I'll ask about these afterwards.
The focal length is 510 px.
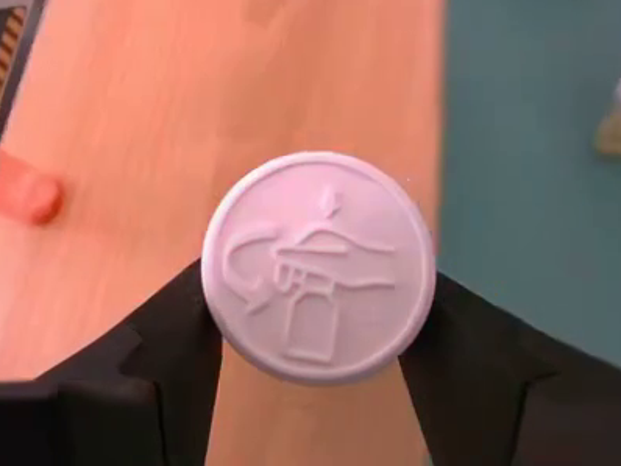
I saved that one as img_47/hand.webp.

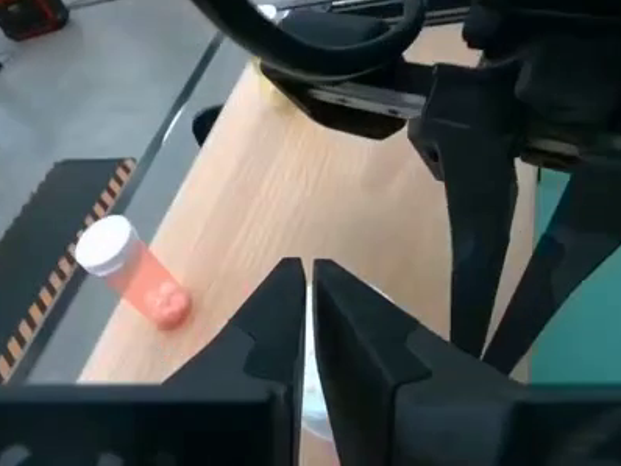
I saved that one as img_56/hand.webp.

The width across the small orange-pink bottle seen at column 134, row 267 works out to 2.2 cm.
